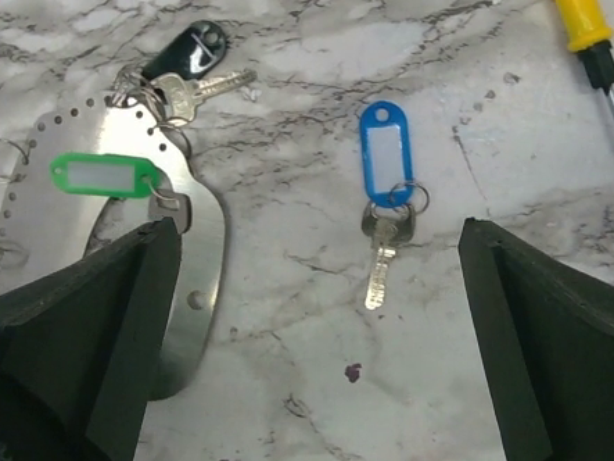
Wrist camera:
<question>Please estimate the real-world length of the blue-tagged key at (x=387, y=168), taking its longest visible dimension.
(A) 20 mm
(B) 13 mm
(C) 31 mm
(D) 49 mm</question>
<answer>D</answer>
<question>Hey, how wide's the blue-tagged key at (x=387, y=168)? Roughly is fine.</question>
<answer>21 mm</answer>
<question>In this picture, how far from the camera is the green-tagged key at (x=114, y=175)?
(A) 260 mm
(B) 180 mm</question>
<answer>A</answer>
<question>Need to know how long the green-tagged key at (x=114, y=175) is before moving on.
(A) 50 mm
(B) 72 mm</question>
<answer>A</answer>
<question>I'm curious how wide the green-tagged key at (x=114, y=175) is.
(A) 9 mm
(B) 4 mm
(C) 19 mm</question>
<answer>C</answer>
